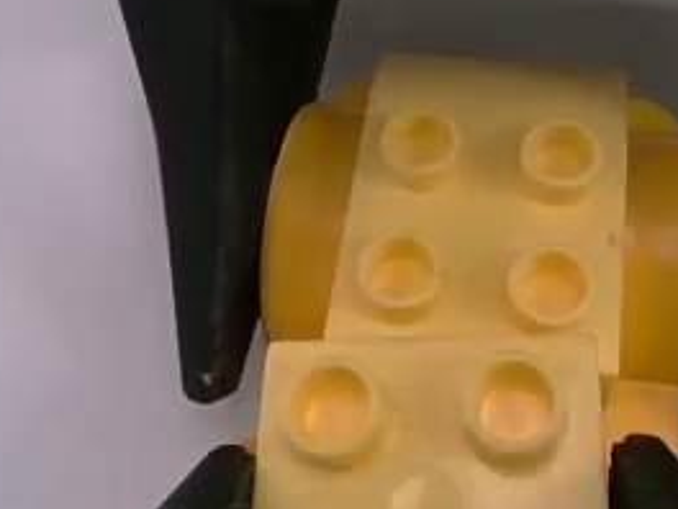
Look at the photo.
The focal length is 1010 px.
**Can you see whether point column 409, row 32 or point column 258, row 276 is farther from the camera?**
point column 409, row 32

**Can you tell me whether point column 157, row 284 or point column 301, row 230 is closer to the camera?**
point column 301, row 230

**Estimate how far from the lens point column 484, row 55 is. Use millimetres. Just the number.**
170

